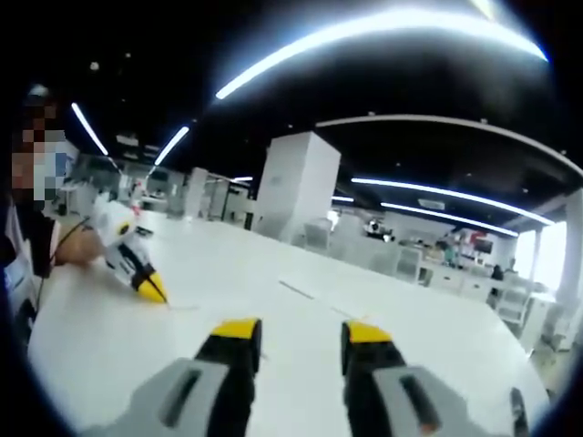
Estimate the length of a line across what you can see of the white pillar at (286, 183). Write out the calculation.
Physical size: about 126.9 cm
Edge pixels: (262, 178), (333, 194)
Apparent size = sqrt((333 - 262)^2 + (194 - 178)^2) = 73 px
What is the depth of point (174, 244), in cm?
59.4
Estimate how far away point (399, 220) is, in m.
4.823
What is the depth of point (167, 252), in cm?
48.8
